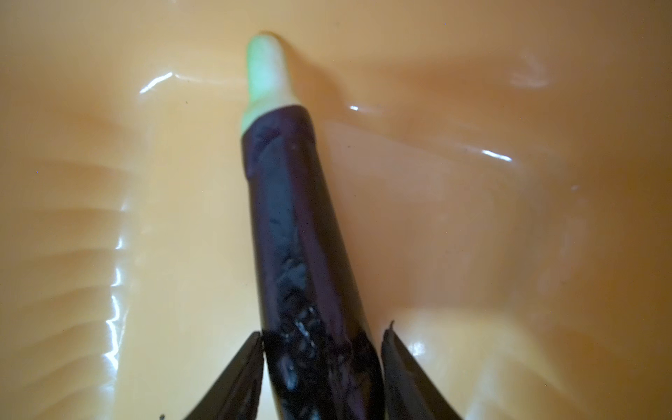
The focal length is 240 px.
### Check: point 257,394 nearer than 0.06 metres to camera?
no

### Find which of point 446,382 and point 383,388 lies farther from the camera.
The more distant is point 446,382.

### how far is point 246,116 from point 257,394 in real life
About 0.097 metres apart.

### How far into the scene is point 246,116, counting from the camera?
About 0.093 metres.

